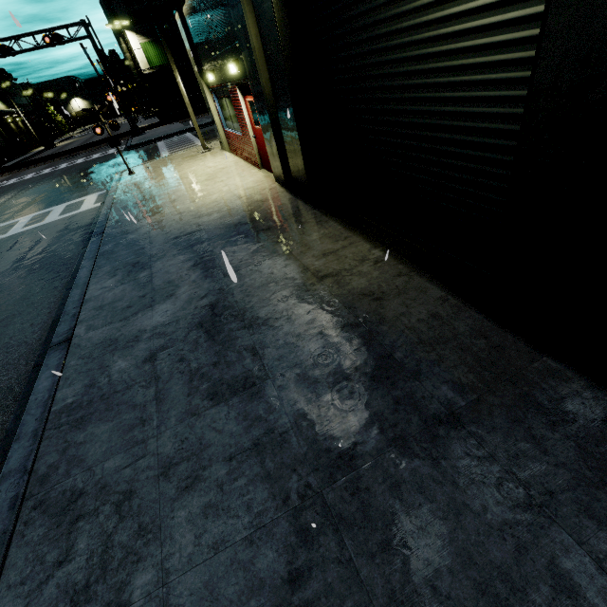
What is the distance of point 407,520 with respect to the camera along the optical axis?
2100 mm

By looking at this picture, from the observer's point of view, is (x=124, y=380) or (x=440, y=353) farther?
(x=124, y=380)

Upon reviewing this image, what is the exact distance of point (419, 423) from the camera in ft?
8.50

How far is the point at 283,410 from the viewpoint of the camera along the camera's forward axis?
2971 millimetres

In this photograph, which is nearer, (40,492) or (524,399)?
(524,399)

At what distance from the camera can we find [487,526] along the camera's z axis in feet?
6.50

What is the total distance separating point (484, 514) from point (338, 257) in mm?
3657

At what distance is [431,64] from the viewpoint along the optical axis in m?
3.37

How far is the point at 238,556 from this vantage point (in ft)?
7.04

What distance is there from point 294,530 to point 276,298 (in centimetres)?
283

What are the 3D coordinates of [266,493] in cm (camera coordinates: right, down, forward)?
(-29, 152, 242)

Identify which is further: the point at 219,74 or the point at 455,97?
the point at 219,74

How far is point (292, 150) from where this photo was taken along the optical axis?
719 centimetres

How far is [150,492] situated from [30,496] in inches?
49.3

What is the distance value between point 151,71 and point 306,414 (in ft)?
146

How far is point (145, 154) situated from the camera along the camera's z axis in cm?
2131

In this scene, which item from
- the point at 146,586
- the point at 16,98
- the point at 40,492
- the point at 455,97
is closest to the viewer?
the point at 146,586

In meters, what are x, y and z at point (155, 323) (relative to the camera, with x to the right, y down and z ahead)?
(-2.24, 0.31, 4.57)

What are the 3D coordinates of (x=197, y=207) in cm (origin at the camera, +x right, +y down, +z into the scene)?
(-297, -271, 853)

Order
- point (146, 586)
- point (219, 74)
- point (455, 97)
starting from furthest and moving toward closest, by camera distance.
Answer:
point (219, 74)
point (455, 97)
point (146, 586)

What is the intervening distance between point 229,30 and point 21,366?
28.9 ft

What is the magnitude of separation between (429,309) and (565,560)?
90.9 inches

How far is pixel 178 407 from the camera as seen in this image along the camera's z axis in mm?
3270
